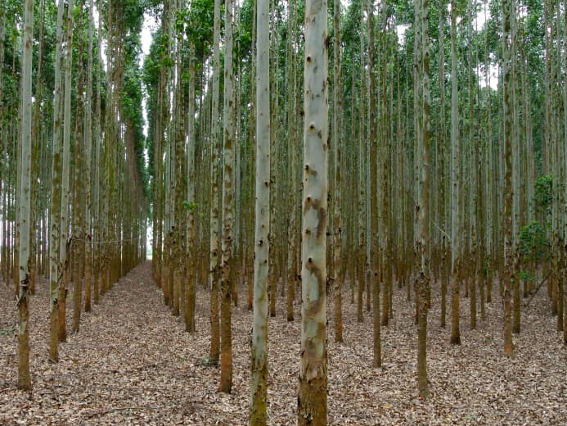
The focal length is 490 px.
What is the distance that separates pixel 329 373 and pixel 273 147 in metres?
5.35

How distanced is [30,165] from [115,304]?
825 cm

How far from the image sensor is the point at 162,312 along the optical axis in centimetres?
1248

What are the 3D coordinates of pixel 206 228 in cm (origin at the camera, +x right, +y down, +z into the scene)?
(-323, 63, 2012)

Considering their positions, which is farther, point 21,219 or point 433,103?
point 433,103

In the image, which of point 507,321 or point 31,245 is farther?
point 31,245

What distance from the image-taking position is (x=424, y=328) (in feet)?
20.2

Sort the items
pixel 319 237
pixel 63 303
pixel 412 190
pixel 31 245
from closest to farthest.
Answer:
pixel 319 237
pixel 63 303
pixel 31 245
pixel 412 190

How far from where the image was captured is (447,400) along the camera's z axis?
6.41 metres

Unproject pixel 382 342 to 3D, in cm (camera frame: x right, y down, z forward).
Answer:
(190, 251, 964)

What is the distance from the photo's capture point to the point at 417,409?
6.03m

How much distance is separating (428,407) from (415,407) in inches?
6.4

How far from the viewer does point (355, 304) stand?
1435 cm

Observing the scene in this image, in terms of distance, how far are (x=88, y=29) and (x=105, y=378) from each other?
26.8 feet

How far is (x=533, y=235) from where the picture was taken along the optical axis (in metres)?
13.2

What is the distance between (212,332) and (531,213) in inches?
487

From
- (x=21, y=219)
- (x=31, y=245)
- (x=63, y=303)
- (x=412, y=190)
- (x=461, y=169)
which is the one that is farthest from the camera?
(x=412, y=190)

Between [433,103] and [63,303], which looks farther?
[433,103]

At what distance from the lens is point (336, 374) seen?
7.42 meters

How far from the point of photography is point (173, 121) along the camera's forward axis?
12.4 metres

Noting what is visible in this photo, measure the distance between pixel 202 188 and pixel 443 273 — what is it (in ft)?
23.1

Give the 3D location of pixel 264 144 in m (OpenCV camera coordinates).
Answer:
(-0.19, -0.68, 4.81)

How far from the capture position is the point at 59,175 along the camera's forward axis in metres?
7.12
